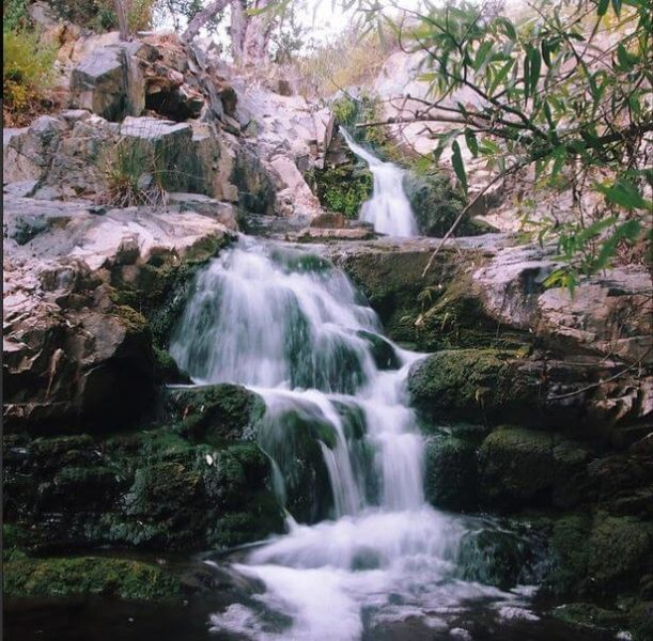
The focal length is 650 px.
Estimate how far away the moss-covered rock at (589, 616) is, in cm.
298.2
